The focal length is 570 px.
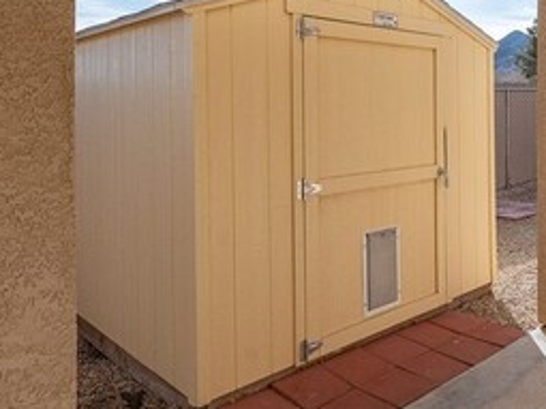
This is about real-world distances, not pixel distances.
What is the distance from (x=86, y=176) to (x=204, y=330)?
1987mm

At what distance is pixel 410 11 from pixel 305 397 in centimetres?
272

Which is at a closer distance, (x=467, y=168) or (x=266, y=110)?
(x=266, y=110)

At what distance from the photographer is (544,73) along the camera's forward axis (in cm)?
348

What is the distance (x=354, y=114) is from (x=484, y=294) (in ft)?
7.25

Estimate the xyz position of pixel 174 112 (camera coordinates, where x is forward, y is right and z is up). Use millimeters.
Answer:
(3371, -539, 547)

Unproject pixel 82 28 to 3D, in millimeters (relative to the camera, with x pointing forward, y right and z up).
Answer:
(4499, -1418, 1367)

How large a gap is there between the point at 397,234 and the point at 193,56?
202 cm

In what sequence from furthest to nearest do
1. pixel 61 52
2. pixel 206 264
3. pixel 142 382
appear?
1. pixel 142 382
2. pixel 206 264
3. pixel 61 52

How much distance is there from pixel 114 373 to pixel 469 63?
3535 millimetres

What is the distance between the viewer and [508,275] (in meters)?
5.40

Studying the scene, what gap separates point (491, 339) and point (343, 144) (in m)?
1.73

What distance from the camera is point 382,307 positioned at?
420 cm

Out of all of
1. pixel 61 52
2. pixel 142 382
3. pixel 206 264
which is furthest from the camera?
pixel 142 382

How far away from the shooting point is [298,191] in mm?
3645

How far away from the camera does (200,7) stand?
10.1 feet

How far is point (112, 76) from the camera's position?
13.6ft

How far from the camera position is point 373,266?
4.13 m

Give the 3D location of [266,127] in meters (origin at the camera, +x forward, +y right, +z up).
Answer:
(3.46, -0.02, 0.48)

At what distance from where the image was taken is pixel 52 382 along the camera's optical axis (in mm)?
1661

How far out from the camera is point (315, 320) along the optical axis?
385cm

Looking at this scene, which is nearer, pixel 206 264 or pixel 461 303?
pixel 206 264

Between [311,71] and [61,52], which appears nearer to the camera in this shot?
[61,52]
